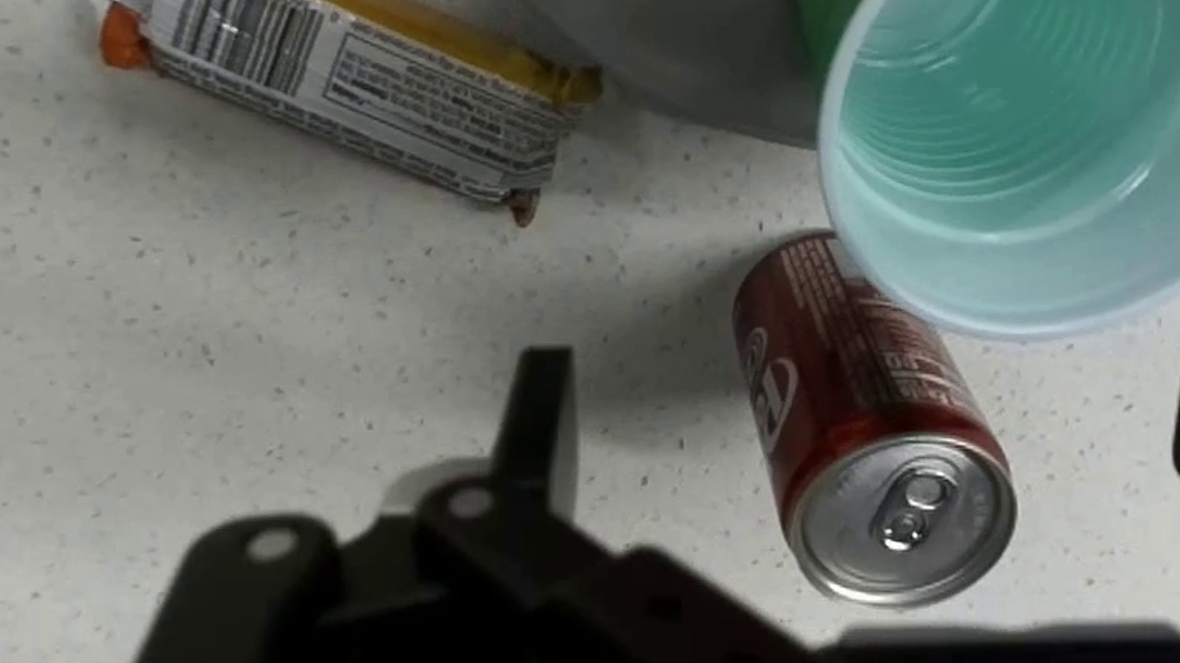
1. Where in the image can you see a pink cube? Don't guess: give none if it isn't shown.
none
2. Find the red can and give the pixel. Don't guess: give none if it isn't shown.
<850, 379>
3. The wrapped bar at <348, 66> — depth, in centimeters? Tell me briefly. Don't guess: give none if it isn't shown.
Estimated at 28.3 cm.
